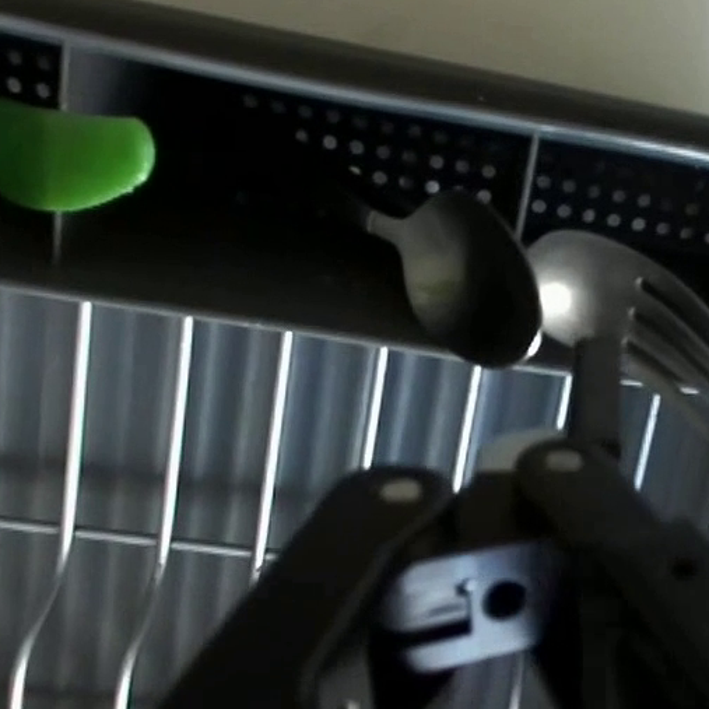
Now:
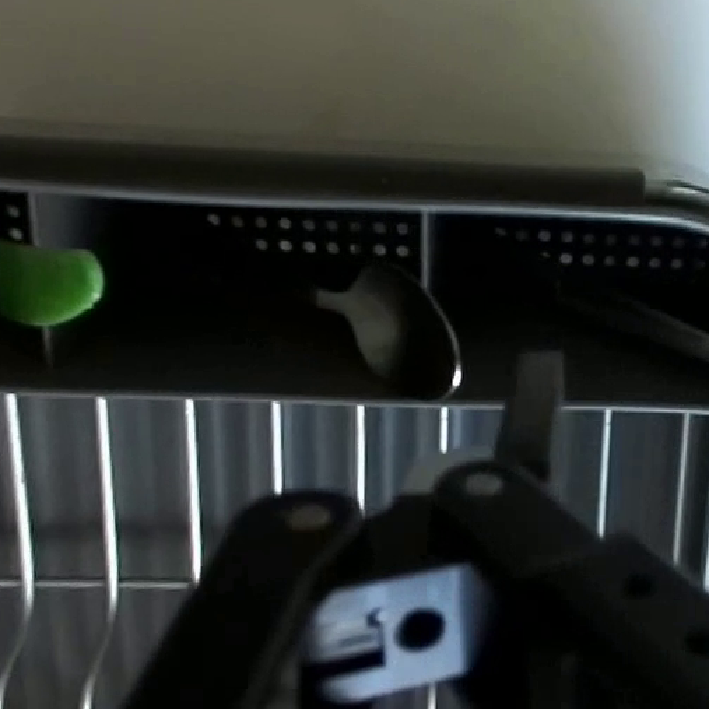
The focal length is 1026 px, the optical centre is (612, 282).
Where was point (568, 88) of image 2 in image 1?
[651, 39]
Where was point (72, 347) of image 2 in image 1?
[84, 242]
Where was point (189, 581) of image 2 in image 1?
[158, 537]
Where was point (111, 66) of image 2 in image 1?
out of view
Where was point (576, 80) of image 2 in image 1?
[661, 31]
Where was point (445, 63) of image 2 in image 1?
out of view
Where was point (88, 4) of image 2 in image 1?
out of view
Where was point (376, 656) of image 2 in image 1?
on the gripper
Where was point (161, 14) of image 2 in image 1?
out of view
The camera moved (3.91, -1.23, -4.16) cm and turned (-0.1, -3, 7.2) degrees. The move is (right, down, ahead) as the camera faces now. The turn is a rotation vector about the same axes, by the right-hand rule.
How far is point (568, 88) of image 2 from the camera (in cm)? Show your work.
Match in image 1: (651, 39)
Lens distortion: small
Without the rotation = (651, 39) rotated by (0.1, 3, -7.2) degrees = (674, 30)
Parallax in x = 674 - 568 = 106 px
Pixels from centre = 674 - 612 = 62 px
Depth = (focal length * move right - pixels from centre * move ahead) / parallax = (1026 * 3.91 - 62 * (-4.16)) / 106 = (4011.66 - (-257.92)) / 106 = 4269.58 / 106 = 40.3 cm
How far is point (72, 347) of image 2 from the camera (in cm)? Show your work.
Match in image 1: (84, 242)
Lens distortion: small
Without the rotation = (84, 242) rotated by (0.1, 3, -7.2) degrees = (149, 303)
Parallax in x = 149 - 72 = 77 px
Pixels from centre = 149 - 612 = -463 px
Depth = (focal length * move right - pixels from centre * move ahead) / parallax = (1026 * 3.91 - (-463) * (-4.16)) / 77 = (4011.66 - 1926.08) / 77 = 2085.58 / 77 = 27.1 cm
